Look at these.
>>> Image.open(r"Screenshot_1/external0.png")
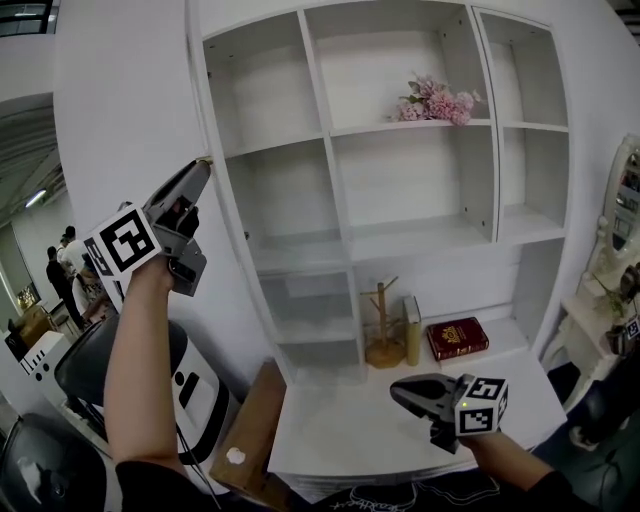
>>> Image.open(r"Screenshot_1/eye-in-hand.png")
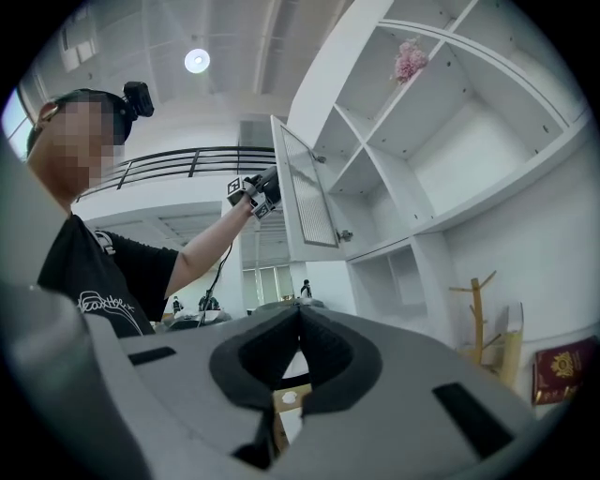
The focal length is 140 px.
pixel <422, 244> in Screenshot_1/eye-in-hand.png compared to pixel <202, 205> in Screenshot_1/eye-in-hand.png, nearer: Pixel <422, 244> in Screenshot_1/eye-in-hand.png
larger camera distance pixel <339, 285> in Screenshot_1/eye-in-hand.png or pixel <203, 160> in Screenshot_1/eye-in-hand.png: Pixel <203, 160> in Screenshot_1/eye-in-hand.png
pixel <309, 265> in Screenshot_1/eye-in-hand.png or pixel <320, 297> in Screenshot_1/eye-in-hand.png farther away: Pixel <309, 265> in Screenshot_1/eye-in-hand.png
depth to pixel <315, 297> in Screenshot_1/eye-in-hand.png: 1.48 m
